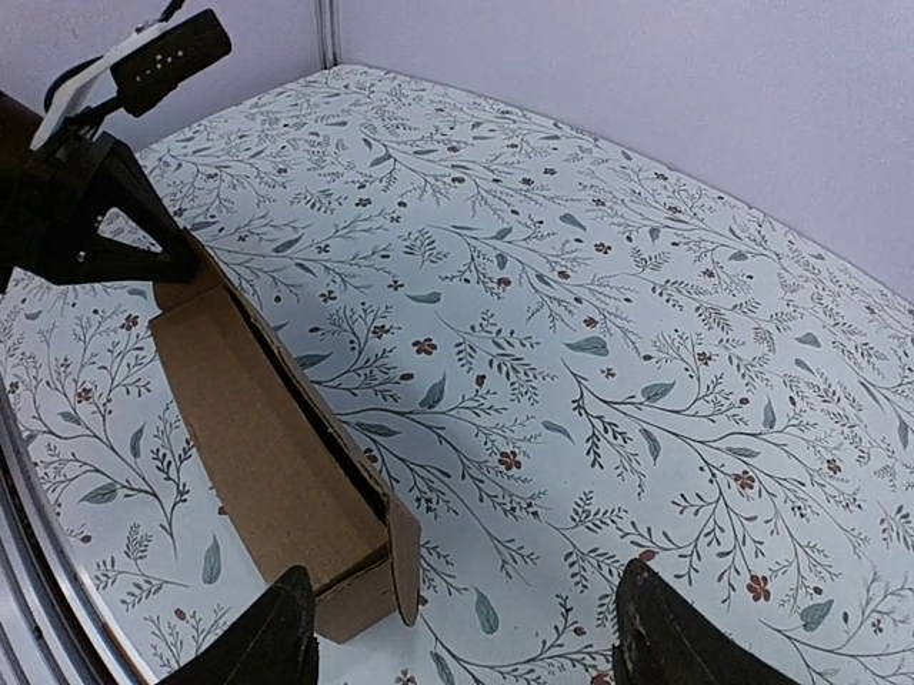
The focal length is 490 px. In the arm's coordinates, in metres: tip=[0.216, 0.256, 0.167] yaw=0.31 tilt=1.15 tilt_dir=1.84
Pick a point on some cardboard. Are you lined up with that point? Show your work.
Cardboard: pixel (306, 503)
Where the gripper would land if it went straight down: (435, 650)
Offset right in the picture ≈ -0.053 m
Offset up in the picture ≈ 0.044 m
Picture right, in the arm's axes = (cos(yaw), sin(yaw)) = (cos(0.31), sin(0.31)) = (0.952, 0.305)
Picture up, in the arm's axes = (-sin(yaw), cos(yaw)) = (-0.305, 0.952)
Move = offset right * picture right + offset up * picture up = -0.053 * (0.952, 0.305) + 0.044 * (-0.305, 0.952) = (-0.064, 0.026) m
New position = tip + move = (0.216, 0.256) + (-0.064, 0.026) = (0.152, 0.282) m
Distance to move = sqrt((-0.064)^2 + 0.026^2) = 0.069 m
Lined up (within 0.02 m)? 0.069 >= 0.02, so no
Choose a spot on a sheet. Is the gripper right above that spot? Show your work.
Sheet: pixel (601, 367)
Where the gripper would land if it went straight down: (435, 650)
Offset right in the picture ≈ 0.116 m
Offset up in the picture ≈ 0.186 m
Picture right, in the arm's axes = (cos(yaw), sin(yaw)) = (cos(0.31), sin(0.31)) = (0.952, 0.305)
Picture up, in the arm's axes = (-sin(yaw), cos(yaw)) = (-0.305, 0.952)
Move = offset right * picture right + offset up * picture up = 0.116 * (0.952, 0.305) + 0.186 * (-0.305, 0.952) = (0.054, 0.212) m
New position = tip + move = (0.216, 0.256) + (0.054, 0.212) = (0.270, 0.468) m
Distance to move = sqrt(0.054^2 + 0.212^2) = 0.219 m
Lined up (within 0.02 m)? 0.219 >= 0.02, so no
